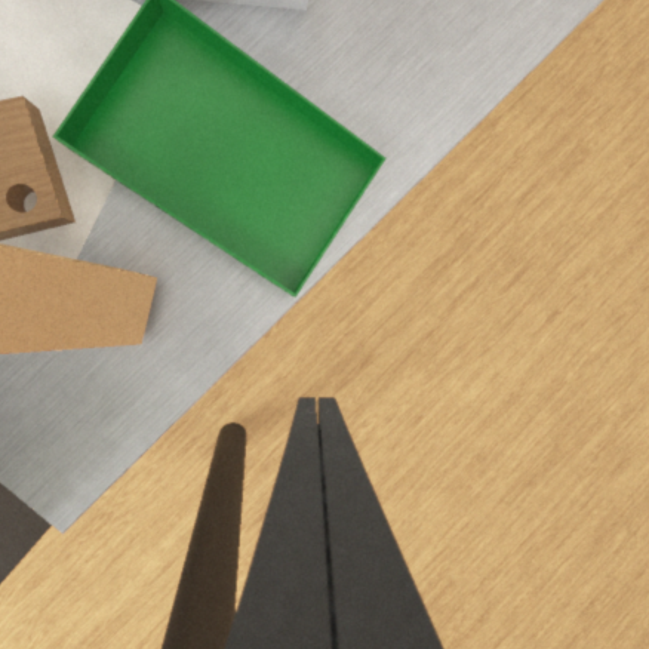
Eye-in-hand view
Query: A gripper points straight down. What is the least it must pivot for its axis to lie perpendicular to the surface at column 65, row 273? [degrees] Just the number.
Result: 67
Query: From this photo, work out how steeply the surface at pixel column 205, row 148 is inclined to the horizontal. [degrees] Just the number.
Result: 0
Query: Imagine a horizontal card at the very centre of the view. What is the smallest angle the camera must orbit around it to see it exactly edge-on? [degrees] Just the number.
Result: 78
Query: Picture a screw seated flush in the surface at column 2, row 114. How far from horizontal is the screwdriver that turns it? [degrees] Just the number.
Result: 90
